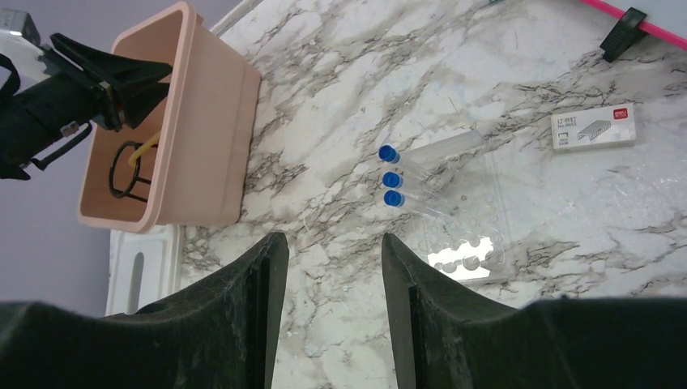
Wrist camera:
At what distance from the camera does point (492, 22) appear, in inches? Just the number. 14.0
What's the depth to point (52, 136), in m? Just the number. 0.372
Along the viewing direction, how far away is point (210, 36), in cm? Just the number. 45.1
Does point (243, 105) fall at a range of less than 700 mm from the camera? yes
